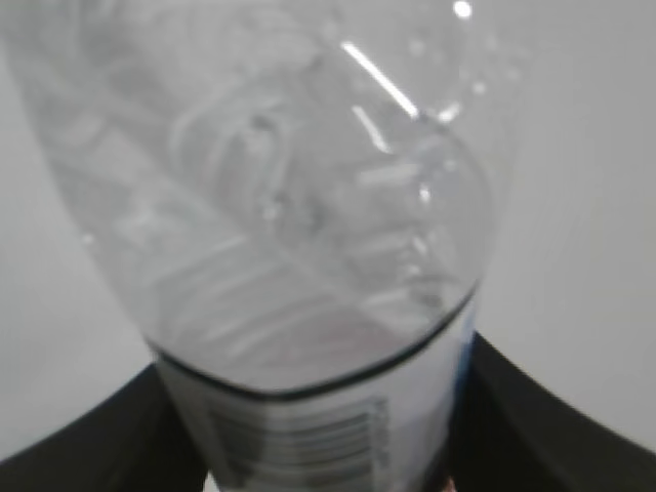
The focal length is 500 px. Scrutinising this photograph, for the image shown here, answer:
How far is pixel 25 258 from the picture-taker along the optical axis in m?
0.28

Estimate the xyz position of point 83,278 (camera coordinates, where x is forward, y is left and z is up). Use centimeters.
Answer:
(31.1, 15.1, -3.1)

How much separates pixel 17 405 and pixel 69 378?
30 mm

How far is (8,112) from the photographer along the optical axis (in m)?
0.33

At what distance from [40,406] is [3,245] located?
0.09m

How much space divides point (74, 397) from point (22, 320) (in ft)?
0.16

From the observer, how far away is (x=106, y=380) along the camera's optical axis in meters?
0.28

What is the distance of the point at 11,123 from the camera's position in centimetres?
32.8

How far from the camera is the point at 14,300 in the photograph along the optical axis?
0.27 m

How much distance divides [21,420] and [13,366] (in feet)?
0.09

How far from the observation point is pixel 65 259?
307mm

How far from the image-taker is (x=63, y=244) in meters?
0.31

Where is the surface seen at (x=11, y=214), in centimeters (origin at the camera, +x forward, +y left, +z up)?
(29.3, 18.4, 0.7)

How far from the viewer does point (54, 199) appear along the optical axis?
1.059 feet

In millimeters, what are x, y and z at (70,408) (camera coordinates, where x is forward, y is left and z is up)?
(260, 133, -93)

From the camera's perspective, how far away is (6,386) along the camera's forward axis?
24.1cm

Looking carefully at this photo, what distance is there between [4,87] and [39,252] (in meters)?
0.13

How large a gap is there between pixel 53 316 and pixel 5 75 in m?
0.18
